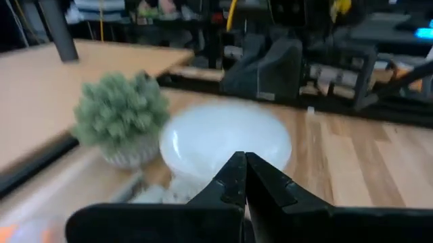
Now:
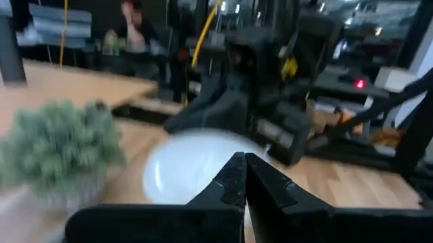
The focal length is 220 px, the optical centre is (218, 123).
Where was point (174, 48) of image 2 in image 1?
[206, 11]
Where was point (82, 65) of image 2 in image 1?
[120, 38]
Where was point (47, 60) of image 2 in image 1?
[90, 37]
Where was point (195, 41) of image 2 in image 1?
[229, 2]
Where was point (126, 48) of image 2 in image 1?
[159, 17]
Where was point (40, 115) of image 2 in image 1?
[102, 86]
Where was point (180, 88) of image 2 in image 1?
[215, 55]
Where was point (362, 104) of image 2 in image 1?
[423, 57]
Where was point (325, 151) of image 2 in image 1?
[374, 111]
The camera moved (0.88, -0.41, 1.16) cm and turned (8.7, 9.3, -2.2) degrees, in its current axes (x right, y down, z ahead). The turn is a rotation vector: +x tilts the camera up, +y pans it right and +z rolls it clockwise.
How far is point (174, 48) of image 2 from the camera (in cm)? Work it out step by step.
In image 1: (206, 11)
Lens distortion: small
Without the rotation = (206, 11) rotated by (-8.7, -9.3, 2.2) degrees = (175, 48)
Disparity in x = 175 - 174 = 1 px, too small to triangulate
Depth by eye ≈ 209.5 cm
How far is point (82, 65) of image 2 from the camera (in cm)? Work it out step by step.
In image 1: (120, 38)
Lens distortion: small
Without the rotation = (120, 38) rotated by (-8.7, -9.3, 2.2) degrees = (83, 64)
Disparity in x = 83 - 82 = 1 px, too small to triangulate
Depth by eye ≈ 245.5 cm
